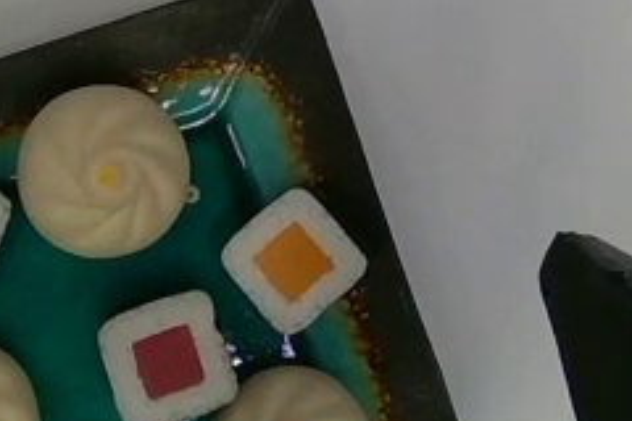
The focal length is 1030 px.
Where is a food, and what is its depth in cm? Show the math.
Position in the image: (101, 161)
Endpoints: (104, 85), (104, 256)
Size in pixels = 256 - 85 = 171 px
Real size ≈ 5.7 cm
Depth = focal length · real size / size in pixels = 1030 · 5.7 / 171 = 34.3 cm
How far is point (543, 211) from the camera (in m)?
0.414
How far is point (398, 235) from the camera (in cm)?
40.1
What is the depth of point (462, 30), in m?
0.415
